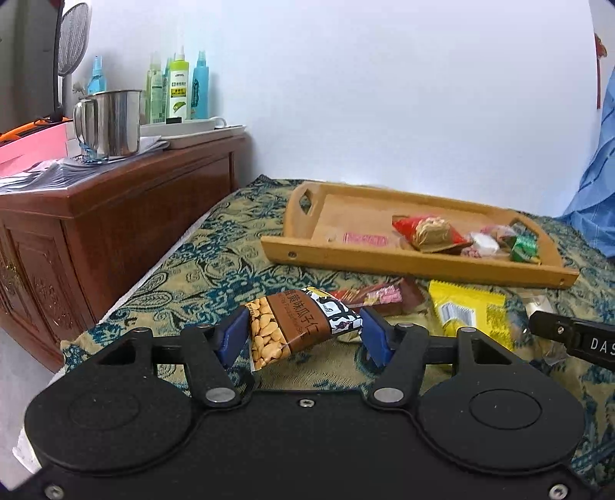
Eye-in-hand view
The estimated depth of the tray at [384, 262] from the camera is 26 centimeters.
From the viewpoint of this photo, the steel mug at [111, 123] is 28 centimeters away.
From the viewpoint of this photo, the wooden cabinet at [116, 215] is 26 centimeters away.
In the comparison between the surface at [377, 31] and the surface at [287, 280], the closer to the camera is the surface at [287, 280].
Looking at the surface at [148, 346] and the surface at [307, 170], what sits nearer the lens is the surface at [148, 346].
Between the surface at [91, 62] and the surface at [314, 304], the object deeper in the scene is the surface at [91, 62].
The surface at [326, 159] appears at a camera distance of 67 centimeters.
